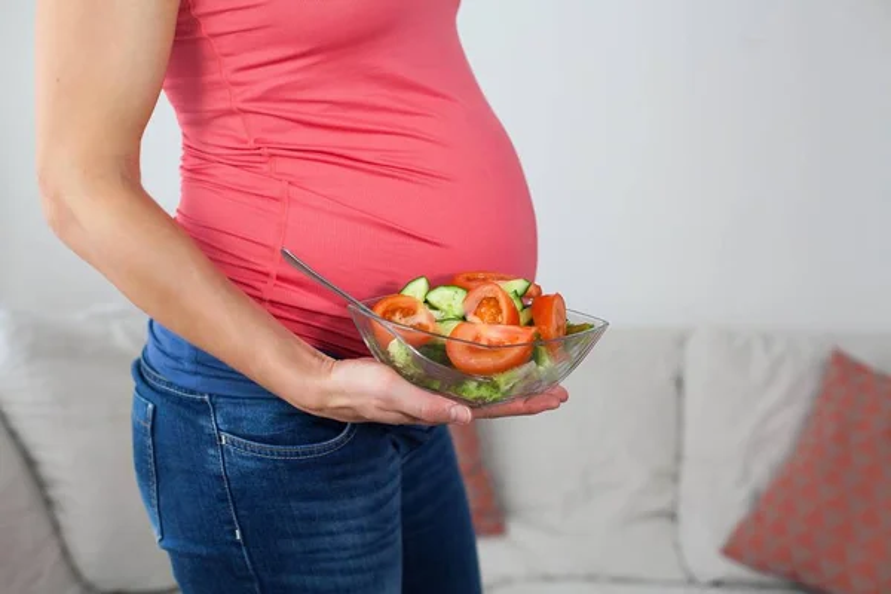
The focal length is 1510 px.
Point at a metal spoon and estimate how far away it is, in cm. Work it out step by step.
Pixel: (324, 281)
Edges: (282, 253), (376, 317)
Size in pixels = sqrt((376 - 282)^2 + (317 - 253)^2) = 114 px
Real size: about 9.7 cm
Depth = focal length * real size / size in pixels = 1510 * 9.7 / 114 = 128.5 cm
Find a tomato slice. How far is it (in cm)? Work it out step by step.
Pixel: (493, 349)
Edges: (446, 351), (532, 345)
Size in pixels = sqrt((532 - 446)^2 + (351 - 345)^2) = 86 px
Real size: about 7.2 cm
Depth = focal length * real size / size in pixels = 1510 * 7.2 / 86 = 126.4 cm
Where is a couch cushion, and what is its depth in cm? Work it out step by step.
Pixel: (593, 468)
Edges: (542, 572), (661, 331)
Size in pixels = sqrt((661 - 542)^2 + (572 - 331)^2) = 269 px
Real size: about 47.5 cm
Depth = focal length * real size / size in pixels = 1510 * 47.5 / 269 = 266.6 cm
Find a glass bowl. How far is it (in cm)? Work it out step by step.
Pixel: (475, 388)
Edges: (369, 349), (579, 361)
Size in pixels = sqrt((579 - 369)^2 + (361 - 349)^2) = 210 px
Real size: about 18.0 cm
Depth = focal length * real size / size in pixels = 1510 * 18.0 / 210 = 129.4 cm
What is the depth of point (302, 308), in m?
1.349
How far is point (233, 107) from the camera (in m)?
1.324
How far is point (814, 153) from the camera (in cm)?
283.9
